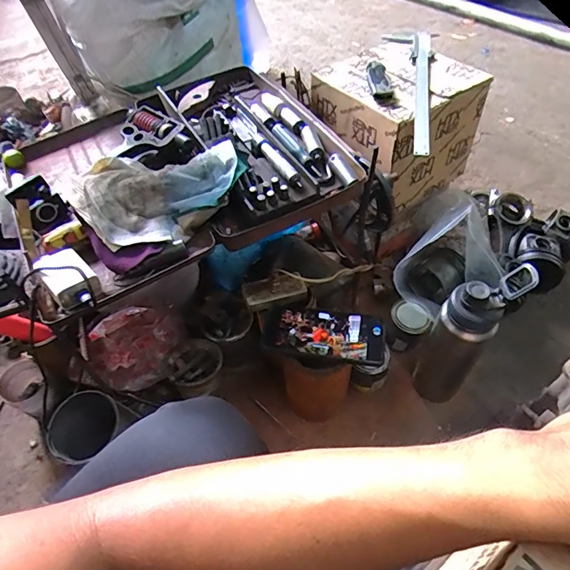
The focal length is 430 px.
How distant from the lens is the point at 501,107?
4.105ft

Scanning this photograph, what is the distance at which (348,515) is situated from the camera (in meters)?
0.21

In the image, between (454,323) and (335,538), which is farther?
(454,323)

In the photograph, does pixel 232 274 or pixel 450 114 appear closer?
pixel 450 114

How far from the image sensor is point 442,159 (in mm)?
763

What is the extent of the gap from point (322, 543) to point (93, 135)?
68.7 cm

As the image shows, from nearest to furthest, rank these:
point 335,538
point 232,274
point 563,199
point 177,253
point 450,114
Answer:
point 335,538
point 177,253
point 450,114
point 232,274
point 563,199

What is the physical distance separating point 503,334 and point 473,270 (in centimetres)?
17.1

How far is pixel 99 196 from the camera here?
502 millimetres

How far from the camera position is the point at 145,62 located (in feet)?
2.69

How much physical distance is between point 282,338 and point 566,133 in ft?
3.56

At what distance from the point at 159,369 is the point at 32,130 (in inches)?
19.40

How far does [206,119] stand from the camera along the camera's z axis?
604 mm

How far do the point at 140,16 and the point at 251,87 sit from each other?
0.22 meters

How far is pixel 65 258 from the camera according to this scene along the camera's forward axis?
0.49m

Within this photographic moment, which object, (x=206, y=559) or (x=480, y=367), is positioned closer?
(x=206, y=559)

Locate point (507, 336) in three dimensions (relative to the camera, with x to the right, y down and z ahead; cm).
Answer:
(43.3, 10.0, 84.0)

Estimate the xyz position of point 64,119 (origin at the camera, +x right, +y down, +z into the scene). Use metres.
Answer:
(-0.390, -0.293, 0.767)

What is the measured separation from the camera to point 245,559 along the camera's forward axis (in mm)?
217

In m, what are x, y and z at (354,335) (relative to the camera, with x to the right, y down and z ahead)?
(0.097, 0.071, 0.601)

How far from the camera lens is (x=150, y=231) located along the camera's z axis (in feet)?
1.64

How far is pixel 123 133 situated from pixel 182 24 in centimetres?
33.5

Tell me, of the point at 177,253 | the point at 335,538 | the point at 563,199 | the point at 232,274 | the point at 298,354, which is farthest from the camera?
the point at 563,199
